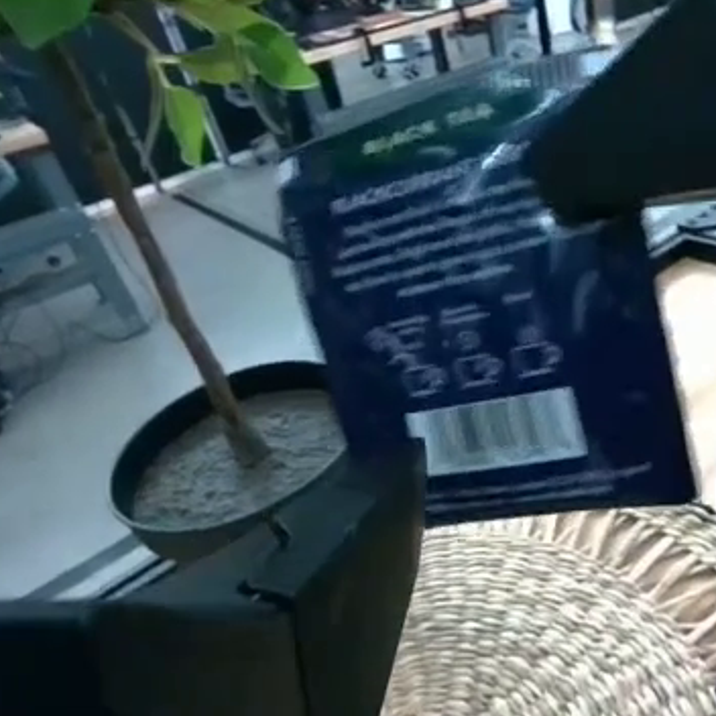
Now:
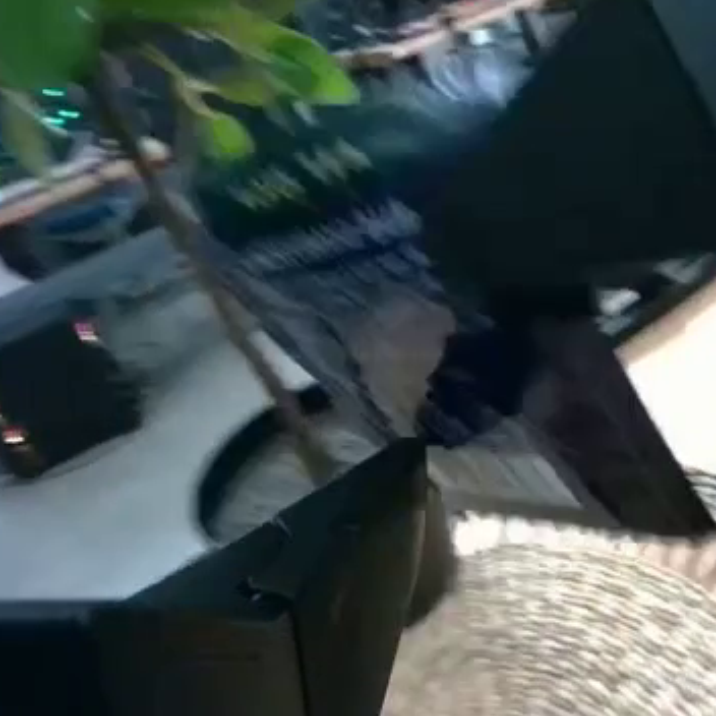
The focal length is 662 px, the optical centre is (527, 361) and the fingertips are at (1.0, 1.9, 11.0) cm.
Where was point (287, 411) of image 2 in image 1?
[218, 397]
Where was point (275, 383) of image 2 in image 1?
[209, 367]
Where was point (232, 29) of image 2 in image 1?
[205, 10]
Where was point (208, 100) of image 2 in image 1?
[169, 74]
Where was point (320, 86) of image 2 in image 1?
[286, 72]
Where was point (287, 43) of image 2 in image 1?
[259, 30]
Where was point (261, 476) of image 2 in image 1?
[182, 463]
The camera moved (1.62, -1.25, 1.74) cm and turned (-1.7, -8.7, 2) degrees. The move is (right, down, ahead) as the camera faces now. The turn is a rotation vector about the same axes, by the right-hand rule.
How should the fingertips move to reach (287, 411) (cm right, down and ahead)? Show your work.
In image 1: (218, 397)
Lens distortion: small
With the camera's turn undone = (218, 397) rotated by (1.7, 8.7, -2) degrees = (334, 384)
Shift in x = 334 - 287 = 47 px
Pixels from centre = 334 - 527 = -193 px
Depth = (focal length * move right - pixels from centre * move ahead) / shift = (662 * 1.62 - (-193) * 1.74) / 47 = (1072.44 - (-335.82)) / 47 = 1408.26 / 47 = 30.0 cm
Right of the camera = (x - centre x) * depth / focal length = (287 - 527) * 30.0 / 662 = -10.9 cm
Down from the camera = (y - centre y) * depth / focal length = (411 - 361) * 30.0 / 662 = 2.3 cm
Offset = (right, down, depth) - fingertips = (-10.9, 2.3, 30.0) - (1.0, 1.9, 11.0) = (-11.9, 0.4, 19.0) cm
Would closing now pinch that exact spot? no
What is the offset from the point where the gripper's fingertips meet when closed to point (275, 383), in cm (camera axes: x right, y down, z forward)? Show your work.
In image 1: (209, 367)
Lens distortion: small
With the camera's turn undone = (209, 367) rotated by (1.7, 8.7, -2) degrees = (325, 356)
Shift in x = 325 - 275 = 50 px
Pixels from centre = 325 - 527 = -202 px
Depth = (focal length * move right - pixels from centre * move ahead) / shift = (662 * 1.62 - (-202) * 1.74) / 50 = (1072.44 - (-351.48)) / 50 = 1423.92 / 50 = 28.5 cm
Right of the camera = (x - centre x) * depth / focal length = (275 - 527) * 28.5 / 662 = -10.8 cm
Down from the camera = (y - centre y) * depth / focal length = (383 - 361) * 28.5 / 662 = 0.9 cm
Offset = (right, down, depth) - fingertips = (-10.8, 0.9, 28.5) - (1.0, 1.9, 11.0) = (-11.8, -1.0, 17.5) cm
Would closing now pinch that exact spot? no
